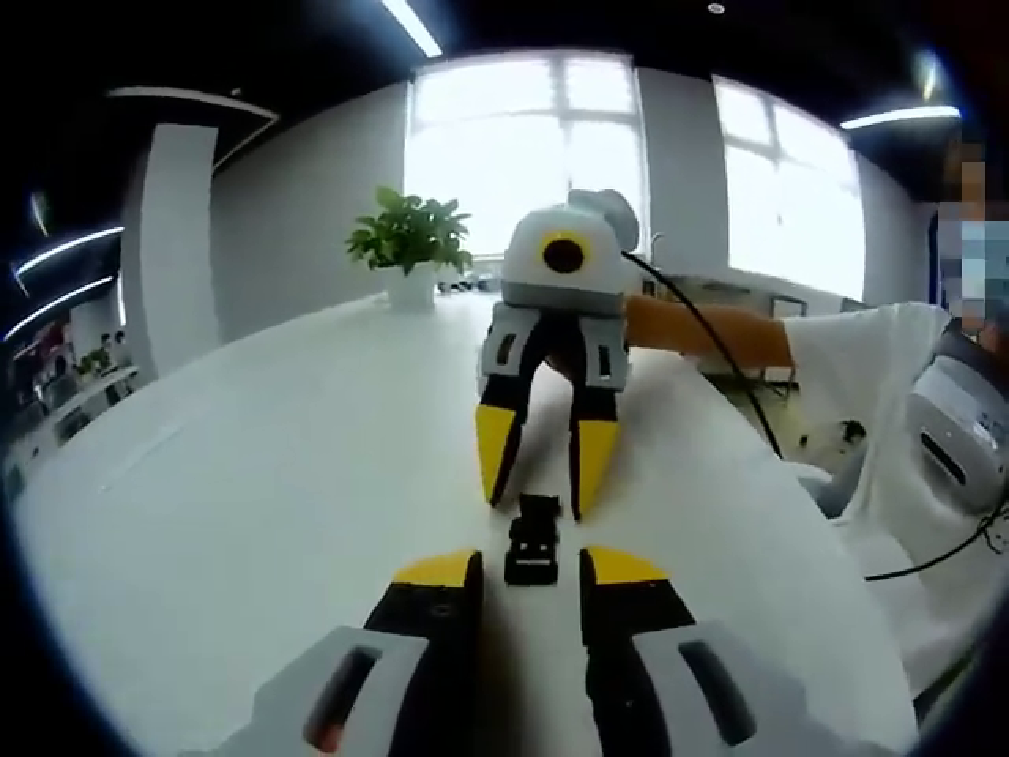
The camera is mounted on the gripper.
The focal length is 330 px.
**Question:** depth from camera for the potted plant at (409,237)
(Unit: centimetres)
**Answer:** 77.9 cm

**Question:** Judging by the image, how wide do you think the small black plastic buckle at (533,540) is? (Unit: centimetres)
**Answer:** 2.1 cm

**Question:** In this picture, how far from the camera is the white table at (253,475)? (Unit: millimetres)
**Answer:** 179 mm

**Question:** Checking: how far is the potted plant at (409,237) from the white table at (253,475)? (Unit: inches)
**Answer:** 30.5 in

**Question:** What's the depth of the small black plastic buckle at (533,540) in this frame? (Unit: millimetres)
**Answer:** 137 mm

